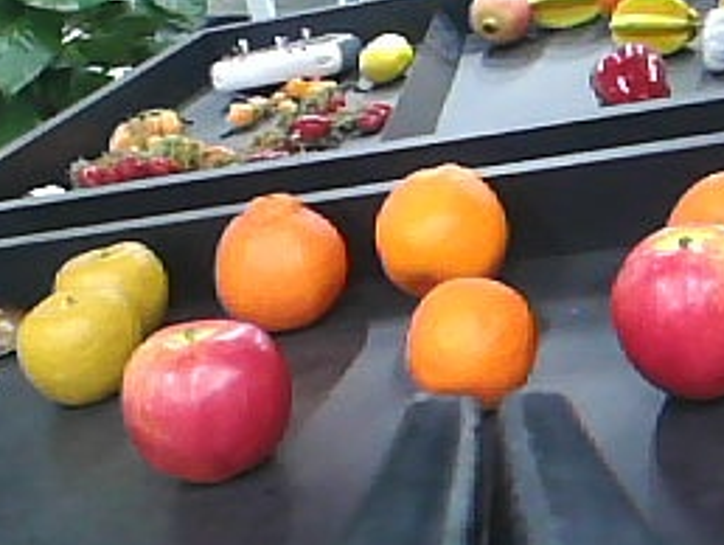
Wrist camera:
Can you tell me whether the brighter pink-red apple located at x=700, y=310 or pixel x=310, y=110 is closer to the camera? brighter pink-red apple located at x=700, y=310
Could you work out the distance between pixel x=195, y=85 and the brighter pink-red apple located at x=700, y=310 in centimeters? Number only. 123.2
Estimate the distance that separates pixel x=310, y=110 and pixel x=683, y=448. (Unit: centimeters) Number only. 85.1
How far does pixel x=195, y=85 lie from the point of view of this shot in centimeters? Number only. 183.9
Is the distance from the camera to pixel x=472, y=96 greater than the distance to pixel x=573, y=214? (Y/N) Y
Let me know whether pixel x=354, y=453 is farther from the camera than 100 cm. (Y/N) N
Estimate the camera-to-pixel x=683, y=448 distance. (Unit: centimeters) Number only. 69.8
